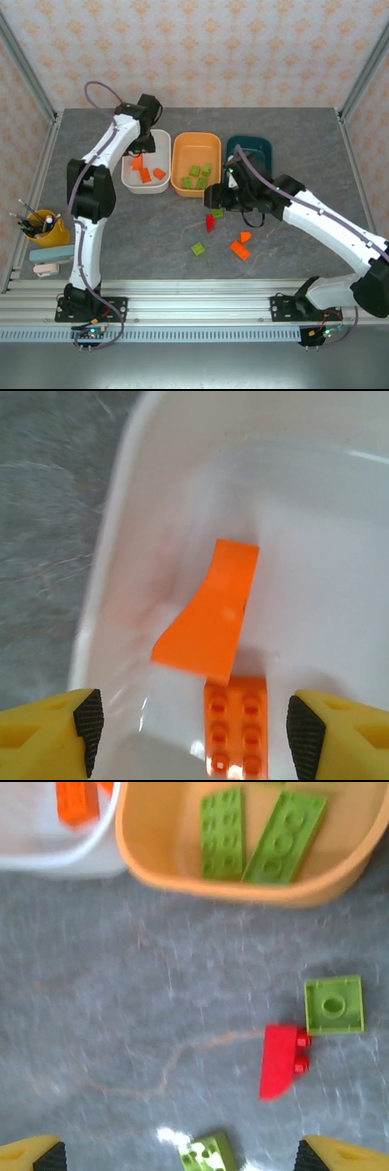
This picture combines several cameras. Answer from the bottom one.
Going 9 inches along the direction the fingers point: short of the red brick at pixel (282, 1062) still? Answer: no
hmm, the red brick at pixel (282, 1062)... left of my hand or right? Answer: right
